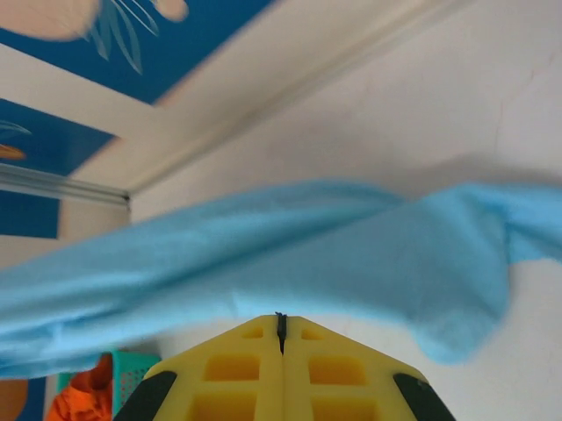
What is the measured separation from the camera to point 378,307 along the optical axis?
0.327m

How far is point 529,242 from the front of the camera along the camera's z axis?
311 millimetres

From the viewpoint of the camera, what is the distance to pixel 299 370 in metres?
0.063

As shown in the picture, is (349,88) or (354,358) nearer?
(354,358)

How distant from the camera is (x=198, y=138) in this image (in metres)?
0.689

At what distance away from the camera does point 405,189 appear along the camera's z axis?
0.405m

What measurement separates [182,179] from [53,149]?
0.253 meters

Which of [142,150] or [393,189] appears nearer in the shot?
[393,189]

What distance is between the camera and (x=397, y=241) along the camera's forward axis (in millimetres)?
342

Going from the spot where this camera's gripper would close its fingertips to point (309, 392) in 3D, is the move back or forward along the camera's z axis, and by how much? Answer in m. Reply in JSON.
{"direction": "back", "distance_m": 0.037}

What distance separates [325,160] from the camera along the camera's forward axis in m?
0.488

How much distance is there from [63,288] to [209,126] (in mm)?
454

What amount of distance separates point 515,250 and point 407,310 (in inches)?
4.52

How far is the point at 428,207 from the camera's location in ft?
1.139

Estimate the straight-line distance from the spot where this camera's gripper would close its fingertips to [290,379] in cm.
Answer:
3.3

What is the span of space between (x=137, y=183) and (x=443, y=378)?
2.495 feet

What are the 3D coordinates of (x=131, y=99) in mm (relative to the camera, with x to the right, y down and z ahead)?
(-240, -180, 557)

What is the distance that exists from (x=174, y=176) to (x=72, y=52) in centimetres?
33.0

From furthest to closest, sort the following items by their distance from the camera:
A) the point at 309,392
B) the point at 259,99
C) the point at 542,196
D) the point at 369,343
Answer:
the point at 259,99, the point at 369,343, the point at 542,196, the point at 309,392

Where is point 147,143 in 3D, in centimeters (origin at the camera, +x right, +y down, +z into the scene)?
(-26.3, -13.5, 69.0)

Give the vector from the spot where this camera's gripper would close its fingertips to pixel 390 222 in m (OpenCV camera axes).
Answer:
(0.111, -0.022, 0.255)

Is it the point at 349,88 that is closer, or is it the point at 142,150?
the point at 349,88

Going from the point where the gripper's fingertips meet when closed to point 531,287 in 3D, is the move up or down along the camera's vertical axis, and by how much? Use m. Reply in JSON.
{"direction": "down", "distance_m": 0.036}

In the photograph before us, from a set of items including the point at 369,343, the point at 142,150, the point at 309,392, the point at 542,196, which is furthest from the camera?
the point at 142,150

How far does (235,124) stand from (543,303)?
1.700ft

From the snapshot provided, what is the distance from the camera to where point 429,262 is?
13.11 inches

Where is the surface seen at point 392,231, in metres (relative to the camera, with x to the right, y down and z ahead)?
(0.113, 0.021, 0.345)
